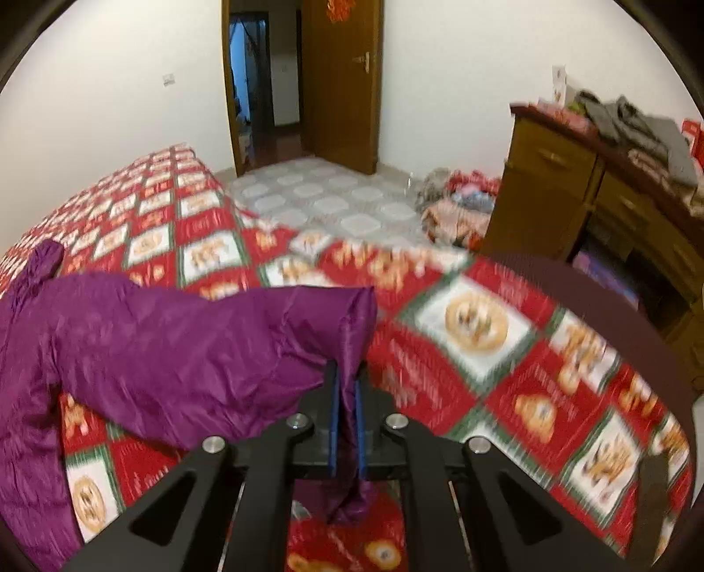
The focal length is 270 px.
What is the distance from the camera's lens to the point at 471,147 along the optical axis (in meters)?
1.259

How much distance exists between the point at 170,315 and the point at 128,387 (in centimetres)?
9.1

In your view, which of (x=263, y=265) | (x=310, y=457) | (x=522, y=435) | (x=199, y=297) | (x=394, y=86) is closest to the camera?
(x=310, y=457)

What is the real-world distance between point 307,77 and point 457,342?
2.708m

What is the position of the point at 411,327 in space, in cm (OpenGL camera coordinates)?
(5.7, -2.3, -22.2)

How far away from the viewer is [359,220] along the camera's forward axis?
1513 millimetres

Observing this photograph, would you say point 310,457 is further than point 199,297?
No

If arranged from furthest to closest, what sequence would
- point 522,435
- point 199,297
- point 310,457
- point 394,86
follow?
1. point 394,86
2. point 199,297
3. point 522,435
4. point 310,457

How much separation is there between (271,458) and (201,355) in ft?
0.490

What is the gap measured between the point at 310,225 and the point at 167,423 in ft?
4.739

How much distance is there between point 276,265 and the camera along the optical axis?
1.014ft

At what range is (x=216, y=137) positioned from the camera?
1734mm

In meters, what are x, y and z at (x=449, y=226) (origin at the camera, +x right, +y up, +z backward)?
(0.507, 0.356, -1.200)

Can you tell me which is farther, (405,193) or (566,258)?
(405,193)

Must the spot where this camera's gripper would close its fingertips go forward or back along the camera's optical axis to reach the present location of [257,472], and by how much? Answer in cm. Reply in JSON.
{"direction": "back", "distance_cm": 7.3}

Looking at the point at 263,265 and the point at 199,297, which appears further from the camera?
the point at 263,265

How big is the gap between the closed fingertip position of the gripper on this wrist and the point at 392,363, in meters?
0.083

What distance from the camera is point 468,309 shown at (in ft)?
0.739

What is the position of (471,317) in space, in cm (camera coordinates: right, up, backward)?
(11.3, -1.4, -22.0)

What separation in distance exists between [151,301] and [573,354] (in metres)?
0.429

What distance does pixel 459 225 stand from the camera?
1157mm

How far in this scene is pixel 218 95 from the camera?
1498mm

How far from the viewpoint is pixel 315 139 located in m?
2.288

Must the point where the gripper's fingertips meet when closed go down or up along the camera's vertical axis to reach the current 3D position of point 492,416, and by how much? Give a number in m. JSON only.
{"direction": "down", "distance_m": 0.049}

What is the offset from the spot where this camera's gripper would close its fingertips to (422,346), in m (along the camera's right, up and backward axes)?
(0.062, 0.000, -0.080)

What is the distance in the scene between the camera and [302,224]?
150.1cm

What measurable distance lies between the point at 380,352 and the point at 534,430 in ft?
0.471
